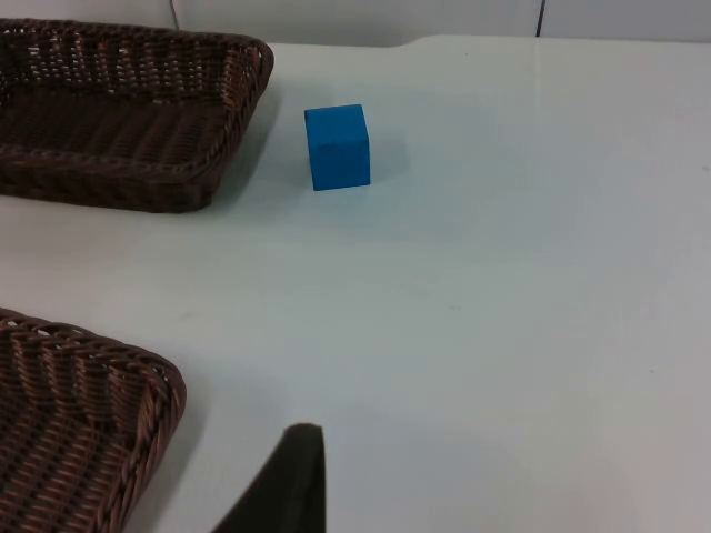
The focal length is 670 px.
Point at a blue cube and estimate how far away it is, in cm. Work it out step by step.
Pixel: (337, 132)
Edge pixels: (334, 106), (343, 187)
Apparent size = sqrt((343 - 334)^2 + (187 - 106)^2) = 81 px
True size ≈ 6.8 cm
Depth = focal length * true size / apparent size = 670 * 6.8 / 81 = 56.2 cm
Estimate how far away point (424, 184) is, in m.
0.581
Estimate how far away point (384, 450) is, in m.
0.422
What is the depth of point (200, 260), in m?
0.533
